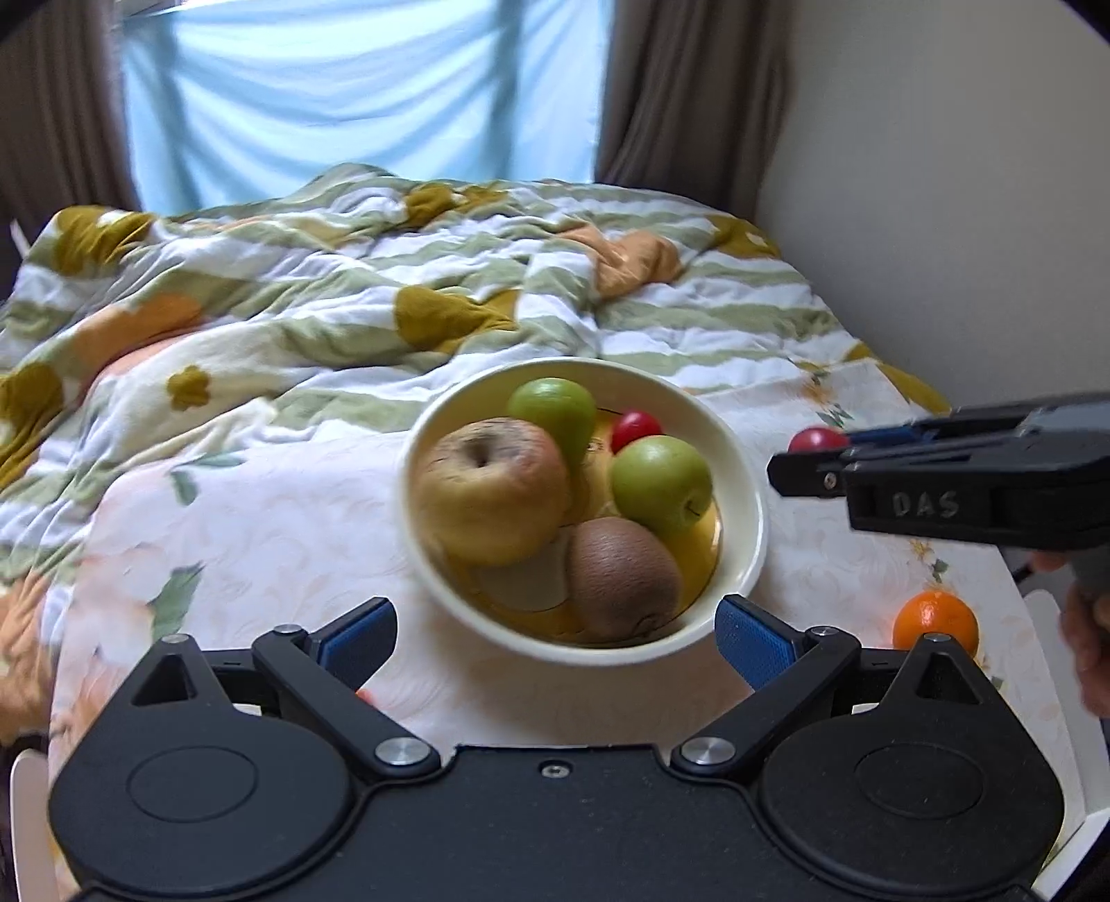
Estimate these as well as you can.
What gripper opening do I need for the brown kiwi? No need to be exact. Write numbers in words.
fifty-one millimetres
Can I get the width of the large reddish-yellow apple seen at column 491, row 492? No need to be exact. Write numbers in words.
seventy millimetres
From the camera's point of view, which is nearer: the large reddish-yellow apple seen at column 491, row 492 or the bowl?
the large reddish-yellow apple
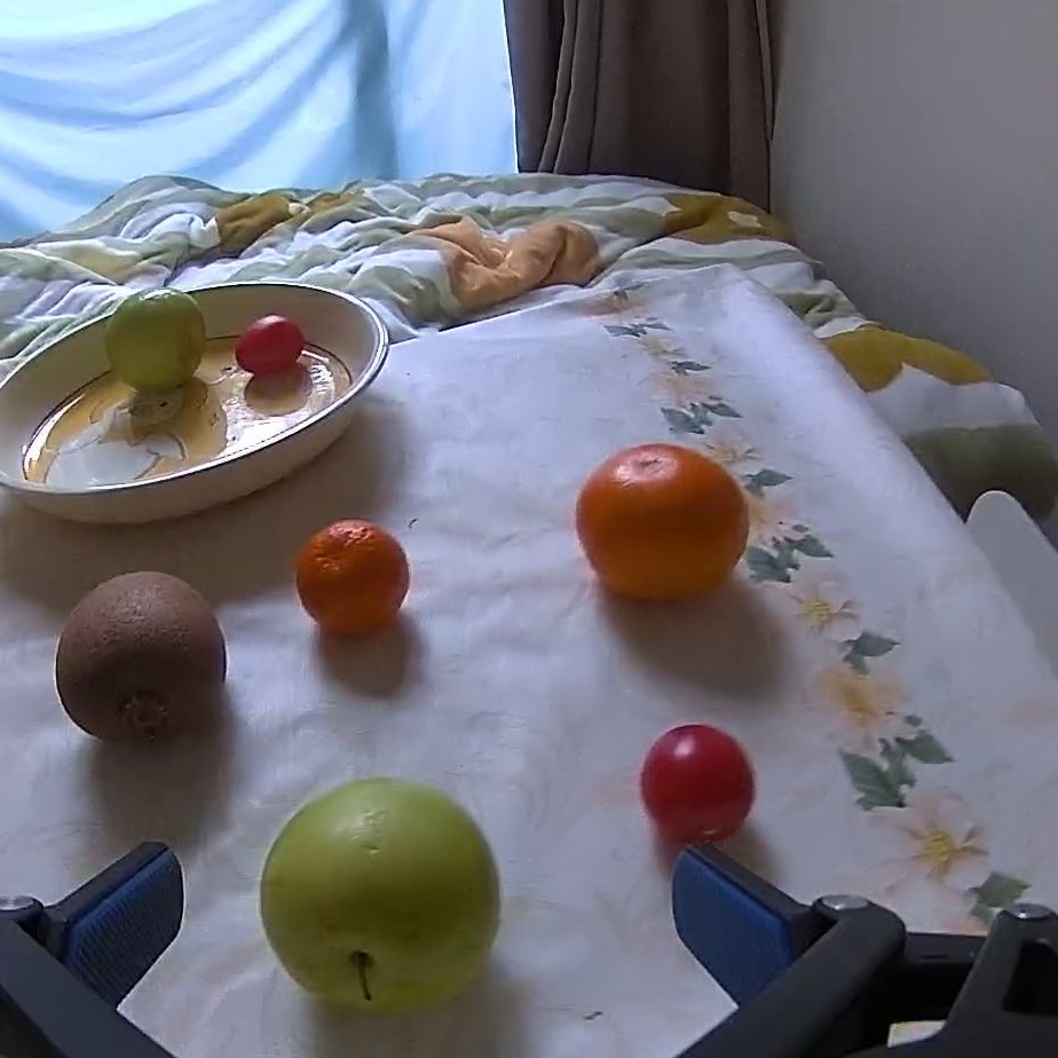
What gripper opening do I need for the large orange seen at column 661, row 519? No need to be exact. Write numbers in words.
fifty-six millimetres
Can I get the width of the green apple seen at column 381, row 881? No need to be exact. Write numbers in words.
forty-seven millimetres
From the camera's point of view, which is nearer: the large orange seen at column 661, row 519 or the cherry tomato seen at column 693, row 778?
the cherry tomato
